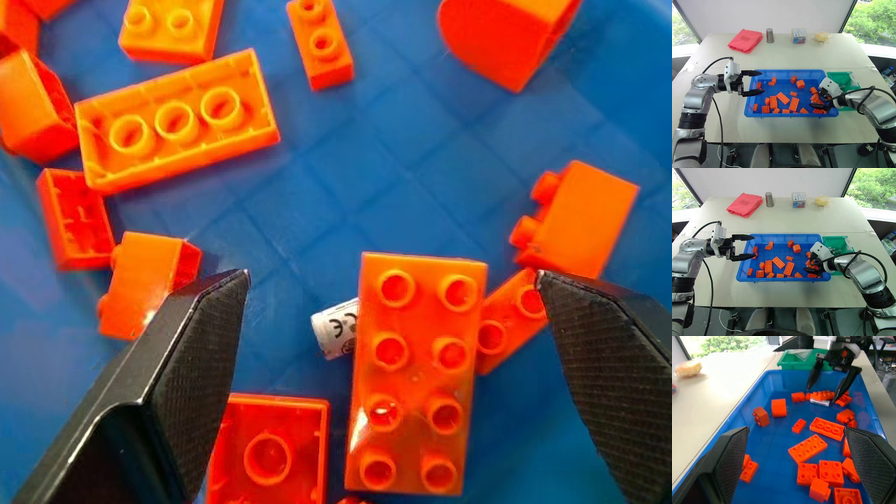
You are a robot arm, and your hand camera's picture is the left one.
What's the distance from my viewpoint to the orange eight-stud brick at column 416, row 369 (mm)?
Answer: 100 millimetres
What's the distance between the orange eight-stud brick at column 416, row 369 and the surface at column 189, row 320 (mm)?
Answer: 56 millimetres
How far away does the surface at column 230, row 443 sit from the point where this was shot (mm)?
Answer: 108 millimetres
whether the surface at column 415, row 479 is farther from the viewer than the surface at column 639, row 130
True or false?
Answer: false
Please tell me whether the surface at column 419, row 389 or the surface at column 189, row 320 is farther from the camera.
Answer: the surface at column 419, row 389
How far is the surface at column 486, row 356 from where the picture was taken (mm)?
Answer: 113 millimetres
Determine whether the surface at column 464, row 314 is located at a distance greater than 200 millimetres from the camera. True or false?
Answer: false
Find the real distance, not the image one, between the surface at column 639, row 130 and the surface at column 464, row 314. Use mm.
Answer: 95 millimetres
